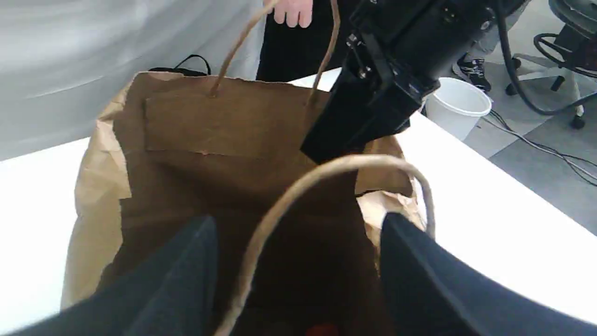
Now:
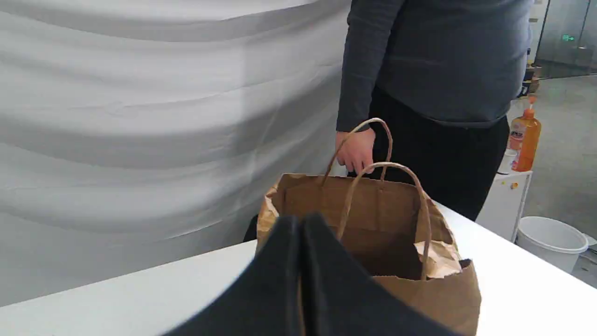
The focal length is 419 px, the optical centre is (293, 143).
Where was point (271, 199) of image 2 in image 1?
[113, 124]
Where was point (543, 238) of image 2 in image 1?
[451, 99]
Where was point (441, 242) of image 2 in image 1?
[397, 196]
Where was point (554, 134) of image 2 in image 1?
out of view
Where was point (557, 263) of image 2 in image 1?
[460, 125]
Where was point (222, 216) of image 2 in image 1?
[101, 74]
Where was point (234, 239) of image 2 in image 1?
hidden
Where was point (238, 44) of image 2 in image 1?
out of view
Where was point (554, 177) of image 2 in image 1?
hidden
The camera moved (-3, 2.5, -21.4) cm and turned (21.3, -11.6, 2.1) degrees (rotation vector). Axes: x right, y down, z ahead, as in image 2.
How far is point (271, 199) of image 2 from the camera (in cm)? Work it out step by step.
In image 1: (113, 124)
Lens distortion: small
Without the rotation = (113, 124) rotated by (-21.3, 11.6, -2.1) degrees = (203, 287)
Disparity in y = 287 - 199 = 88 px
Pixels from centre = 287 - 143 = 144 px
Depth = (focal length × move down - pixels from centre × move ahead) / disparity = (419 × 2.5 - 144 × (-21.4)) / 88 = (1047.5 - (-3081.6)) / 88 = 4129.1 / 88 = 46.9 cm
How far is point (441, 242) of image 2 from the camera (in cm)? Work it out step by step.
In image 1: (397, 196)
Lens distortion: small
Without the rotation = (397, 196) rotated by (-21.3, 11.6, -2.1) degrees = (521, 377)
Disparity in y = 377 - 242 = 135 px
Pixels from centre = 377 - 143 = 234 px
Depth = (focal length × move down - pixels from centre × move ahead) / disparity = (419 × 2.5 - 234 × (-21.4)) / 135 = (1047.5 - (-5007.6)) / 135 = 6055.1 / 135 = 44.9 cm
